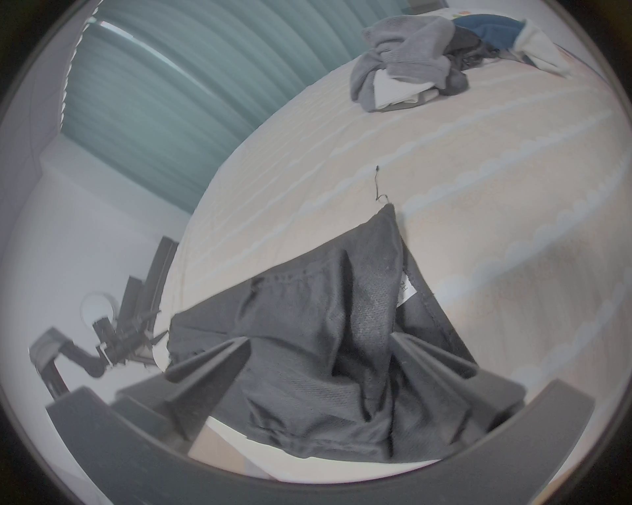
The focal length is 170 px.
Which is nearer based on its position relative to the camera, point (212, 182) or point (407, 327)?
point (407, 327)

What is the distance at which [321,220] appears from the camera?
0.655 ft

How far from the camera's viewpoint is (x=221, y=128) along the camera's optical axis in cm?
120.2

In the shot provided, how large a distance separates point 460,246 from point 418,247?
0.032 m

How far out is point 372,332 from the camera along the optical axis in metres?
0.102

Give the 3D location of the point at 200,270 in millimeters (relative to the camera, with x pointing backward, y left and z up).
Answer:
(-412, 315, -48)

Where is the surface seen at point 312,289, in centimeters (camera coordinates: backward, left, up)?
(-15.2, 0.3, -3.3)

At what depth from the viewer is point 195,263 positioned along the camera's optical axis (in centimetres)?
47.0

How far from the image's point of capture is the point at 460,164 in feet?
0.390

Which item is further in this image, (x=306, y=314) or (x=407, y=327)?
(x=306, y=314)

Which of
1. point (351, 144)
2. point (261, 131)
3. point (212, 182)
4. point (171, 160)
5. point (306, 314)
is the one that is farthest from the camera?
point (171, 160)

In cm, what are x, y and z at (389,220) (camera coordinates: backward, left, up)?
(-12.9, -5.9, 2.6)

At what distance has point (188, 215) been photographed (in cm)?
207.9

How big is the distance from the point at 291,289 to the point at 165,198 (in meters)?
2.723

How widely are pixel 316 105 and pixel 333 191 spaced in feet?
1.485

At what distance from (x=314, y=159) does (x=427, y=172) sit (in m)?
0.193

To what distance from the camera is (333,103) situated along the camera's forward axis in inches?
14.18

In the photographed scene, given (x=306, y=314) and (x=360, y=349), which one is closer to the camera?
(x=360, y=349)

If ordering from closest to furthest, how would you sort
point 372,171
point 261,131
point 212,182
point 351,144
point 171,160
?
1. point 372,171
2. point 351,144
3. point 261,131
4. point 212,182
5. point 171,160

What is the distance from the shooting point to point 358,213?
0.559 feet

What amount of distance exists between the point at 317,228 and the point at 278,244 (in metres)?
0.066

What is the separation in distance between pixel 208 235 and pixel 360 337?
0.547m

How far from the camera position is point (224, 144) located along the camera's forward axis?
1346mm
